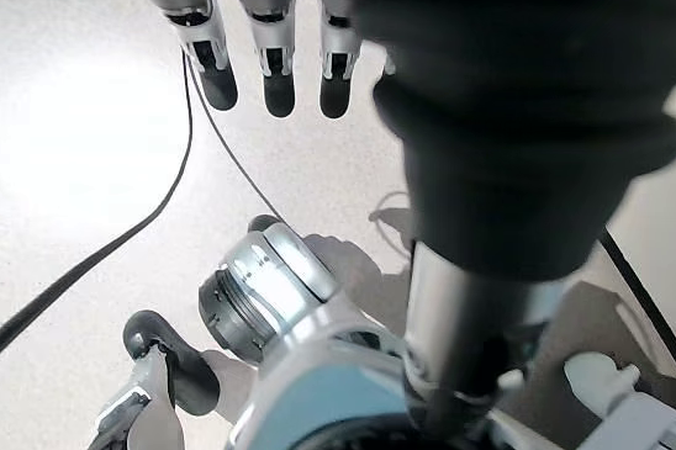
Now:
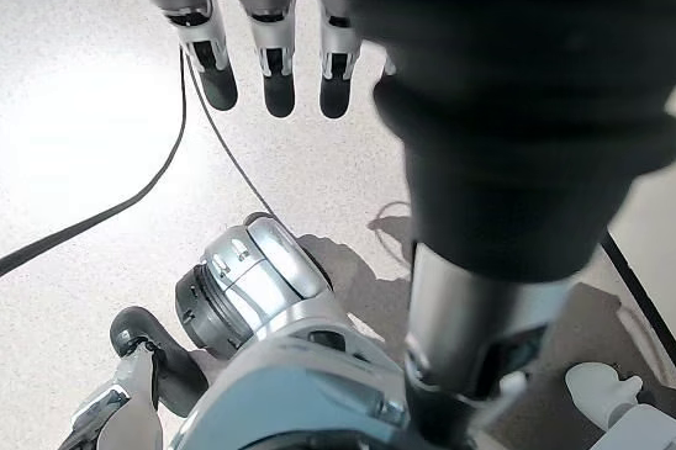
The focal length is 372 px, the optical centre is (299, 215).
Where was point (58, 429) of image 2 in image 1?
[76, 431]
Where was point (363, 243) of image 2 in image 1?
[366, 242]
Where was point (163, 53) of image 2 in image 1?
[165, 61]
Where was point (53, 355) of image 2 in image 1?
[68, 359]
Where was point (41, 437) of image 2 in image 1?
[58, 438]
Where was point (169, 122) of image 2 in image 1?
[173, 129]
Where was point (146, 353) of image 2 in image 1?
[159, 355]
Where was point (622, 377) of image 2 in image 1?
[619, 367]
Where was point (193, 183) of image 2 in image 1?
[198, 188]
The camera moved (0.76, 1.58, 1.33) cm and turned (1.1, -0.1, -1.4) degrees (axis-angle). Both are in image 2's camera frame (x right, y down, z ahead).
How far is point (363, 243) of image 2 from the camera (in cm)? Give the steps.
In image 1: (366, 242)
Lens distortion: small
With the camera's turn undone = (366, 242) rotated by (-1.1, 0.1, 1.4) degrees = (366, 251)
Disparity in y = 251 - 243 = 8 px, too small to triangulate
Depth by eye ≈ 65.6 cm
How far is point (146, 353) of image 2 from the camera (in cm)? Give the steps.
In image 1: (159, 355)
Lens distortion: small
With the camera's turn undone = (159, 355) rotated by (-1.1, 0.1, 1.4) degrees = (155, 360)
Disparity in x = 155 - 146 = 9 px, too small to triangulate
Depth by eye ≈ 52.1 cm
